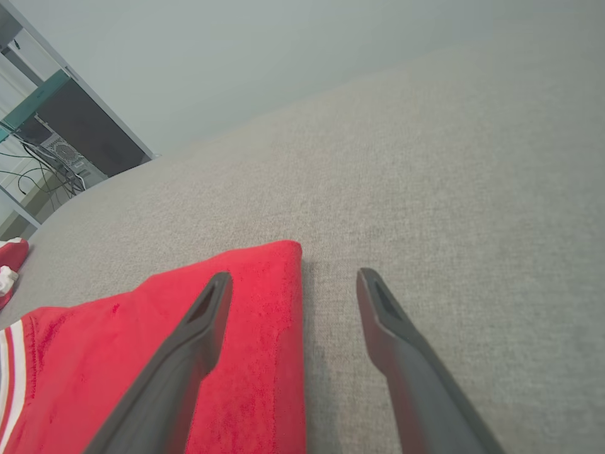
- Tell me the distance between the camera and the garment at (108, 349). Give it in centimetres. A rough figure will do. Answer in JSON.
- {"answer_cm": 16}
- Estimate the distance from the camera to point (316, 77). Give it in centimetres. A rough figure will do. Answer in JSON.
- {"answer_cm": 62}
- What depth would a depth sensor at the camera report for point (331, 67) (centimetres)? A rough figure will do. Answer in JSON.
- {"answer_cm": 60}
- What depth does the camera see point (105, 162) at (centimetres)? A rough figure will do. Answer in JSON.
- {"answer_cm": 129}
- Compare the depth of point (319, 130) and point (38, 266). Which is farther? Answer in JSON.
- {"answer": "point (38, 266)"}
- Out of point (204, 55) and point (483, 210), which one is the farther away? Answer in JSON.
- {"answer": "point (204, 55)"}
